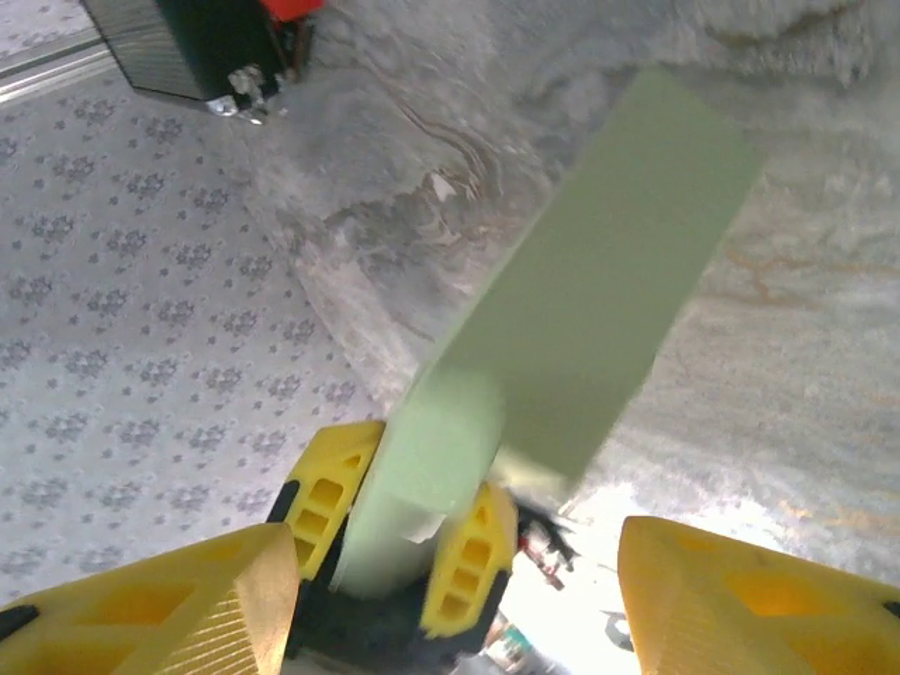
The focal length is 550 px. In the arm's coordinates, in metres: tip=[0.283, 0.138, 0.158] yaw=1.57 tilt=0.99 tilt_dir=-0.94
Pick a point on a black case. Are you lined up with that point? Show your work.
Black case: at (179, 49)
Going straight down, the gripper lands at: (882, 175)
Error right in the image ≈ -0.374 m
Error up in the image ≈ -0.085 m (as if seen from straight overhead; perspective puts the point's pixel above the landing spot)
Image right, in the arm's axes = (cos(yaw), sin(yaw)) = (cos(1.57), sin(1.57)) = (0.001, 1.000)
Image up, in the arm's axes = (-sin(yaw), cos(yaw)) = (-1.000, 0.001)
Move = error right × image right + error up × image up = -0.374 × (0.001, 1.000) + (-0.085) × (-1.000, 0.001) = (0.085, -0.374) m
Target = tip + move = (0.283, 0.138) + (0.085, -0.374) = (0.368, -0.236) m
Distance to move = √(0.085² + (-0.374)²) = 0.384 m
Lined up (within 0.02 m)? 0.384 ≥ 0.02, so no
